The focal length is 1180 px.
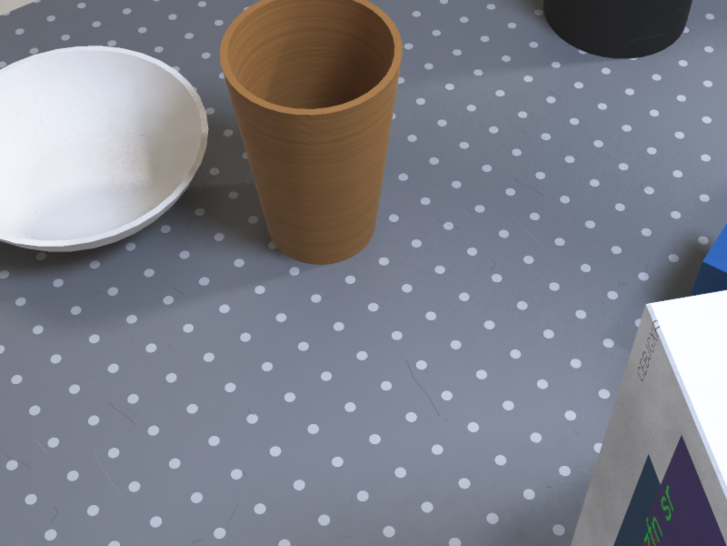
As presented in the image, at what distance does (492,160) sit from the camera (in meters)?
0.57

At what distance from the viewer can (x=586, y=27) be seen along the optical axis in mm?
599

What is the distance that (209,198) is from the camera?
55.5 centimetres

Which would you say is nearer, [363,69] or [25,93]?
[363,69]

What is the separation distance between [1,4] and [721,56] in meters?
1.38

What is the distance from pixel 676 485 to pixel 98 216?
347 millimetres

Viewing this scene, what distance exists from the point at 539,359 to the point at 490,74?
172 mm

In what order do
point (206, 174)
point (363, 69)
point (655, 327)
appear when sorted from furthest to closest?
1. point (206, 174)
2. point (363, 69)
3. point (655, 327)

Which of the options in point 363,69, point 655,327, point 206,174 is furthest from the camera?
point 206,174

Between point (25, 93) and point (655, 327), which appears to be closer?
point (655, 327)

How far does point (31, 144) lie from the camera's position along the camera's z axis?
569 millimetres

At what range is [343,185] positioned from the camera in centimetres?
48.2

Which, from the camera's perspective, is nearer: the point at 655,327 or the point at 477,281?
the point at 655,327

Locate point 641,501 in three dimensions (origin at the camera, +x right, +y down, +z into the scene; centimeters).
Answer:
(6.9, 5.6, 29.2)

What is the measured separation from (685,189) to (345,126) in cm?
19.0

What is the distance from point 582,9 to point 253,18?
0.640ft

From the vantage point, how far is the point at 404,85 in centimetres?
59.8

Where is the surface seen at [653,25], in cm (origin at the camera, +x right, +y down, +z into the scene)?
(14.5, -12.4, 59.2)

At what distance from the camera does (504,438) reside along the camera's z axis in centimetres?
47.7

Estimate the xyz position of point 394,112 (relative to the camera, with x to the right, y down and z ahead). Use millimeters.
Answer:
(16, -80, 587)

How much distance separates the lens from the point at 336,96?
51.7cm

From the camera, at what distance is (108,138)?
573 mm

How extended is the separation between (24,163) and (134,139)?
0.172ft
